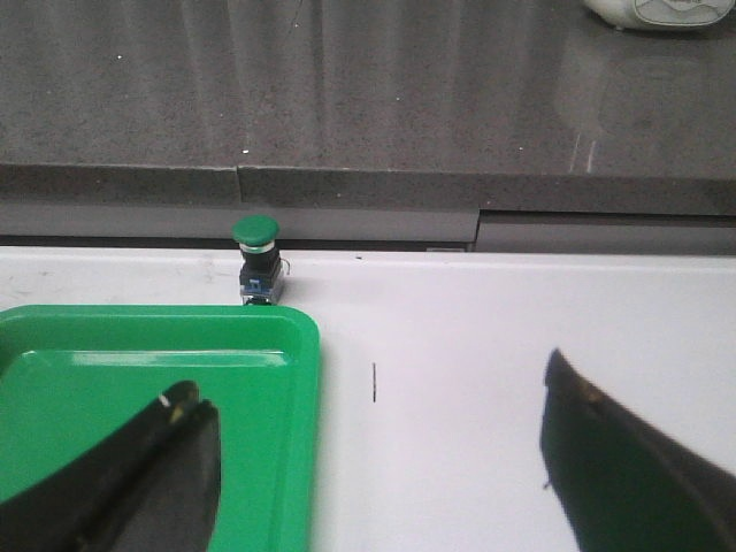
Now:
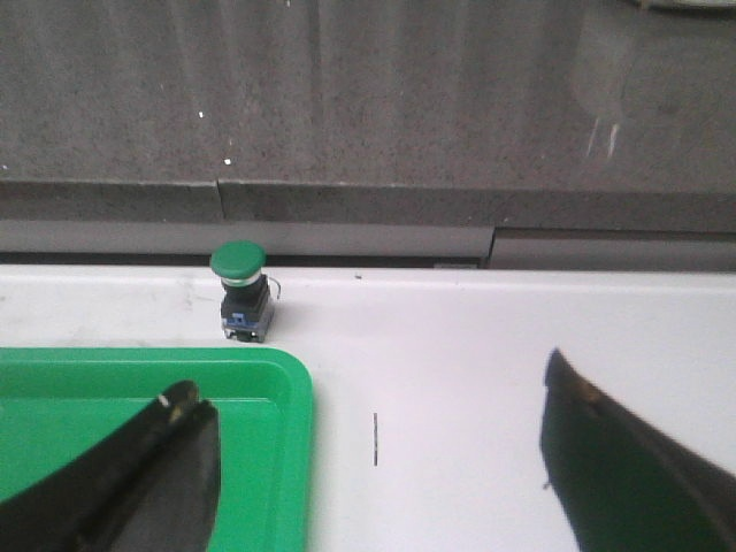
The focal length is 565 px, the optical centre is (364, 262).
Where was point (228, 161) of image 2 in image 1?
[246, 151]
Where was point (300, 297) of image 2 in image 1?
[308, 274]
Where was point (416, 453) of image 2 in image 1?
[410, 394]
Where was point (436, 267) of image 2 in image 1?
[428, 250]
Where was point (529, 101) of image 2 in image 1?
[511, 106]
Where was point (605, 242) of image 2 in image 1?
[578, 225]
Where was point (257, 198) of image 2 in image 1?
[271, 182]
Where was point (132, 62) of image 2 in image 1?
[158, 73]
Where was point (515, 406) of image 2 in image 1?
[497, 358]
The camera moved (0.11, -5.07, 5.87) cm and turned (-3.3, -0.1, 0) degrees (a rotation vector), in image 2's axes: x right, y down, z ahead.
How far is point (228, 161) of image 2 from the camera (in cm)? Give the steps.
In image 1: (246, 151)
Lens distortion: small
Corrected for the turn = (246, 151) rotated by (3.3, 0.1, 0) degrees = (245, 117)
Parallax in y = 117 - 161 = -44 px
Pixels from centre = 117 - 262 = -145 px
Depth = (focal length · move down - pixels from centre · move ahead) / parallax = (565 · (-5.07) - (-145) · 5.87) / (-44) = (-2864.55 - (-851.15)) / (-44) = -2013.4 / (-44) = 45.8 cm
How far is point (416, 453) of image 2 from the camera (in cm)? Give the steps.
In image 1: (410, 394)
Lens distortion: small
Corrected for the turn = (410, 394) rotated by (3.3, 0.1, 0) degrees = (410, 360)
Parallax in y = 360 - 453 = -93 px
Pixels from centre = 360 - 262 = 98 px
Depth = (focal length · move down - pixels from centre · move ahead) / parallax = (565 · (-5.07) - 98 · 5.87) / (-93) = (-2864.55 - 575.26) / (-93) = -3439.81 / (-93) = 37.0 cm
